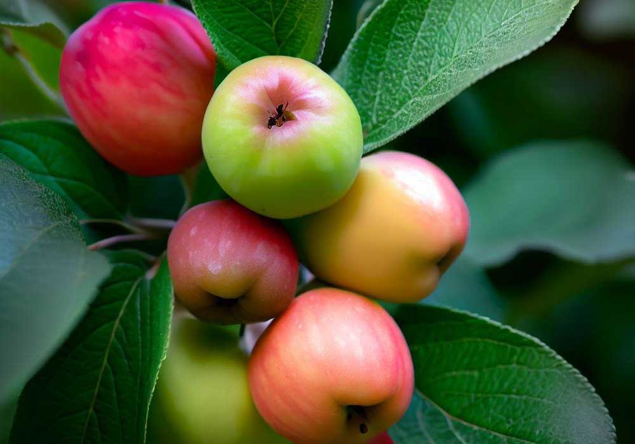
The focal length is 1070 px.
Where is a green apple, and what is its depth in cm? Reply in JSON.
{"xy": [282, 137], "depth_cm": 28.8}
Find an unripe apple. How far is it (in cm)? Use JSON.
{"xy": [388, 230], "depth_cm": 31.8}
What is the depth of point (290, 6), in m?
0.32
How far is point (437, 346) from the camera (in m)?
0.35
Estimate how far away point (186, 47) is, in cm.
32.2
